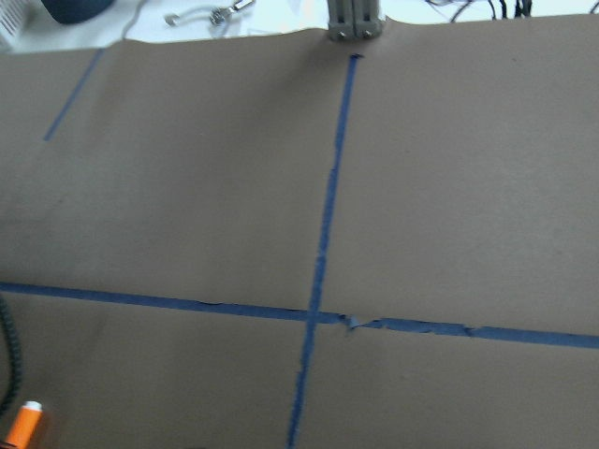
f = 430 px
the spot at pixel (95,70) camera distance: 0.64 m
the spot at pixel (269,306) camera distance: 0.39 m
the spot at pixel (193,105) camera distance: 0.56 m
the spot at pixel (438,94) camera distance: 0.49 m
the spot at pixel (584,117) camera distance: 0.43 m
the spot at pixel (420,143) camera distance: 0.45 m
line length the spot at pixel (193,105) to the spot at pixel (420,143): 0.29 m
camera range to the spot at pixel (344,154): 0.47 m
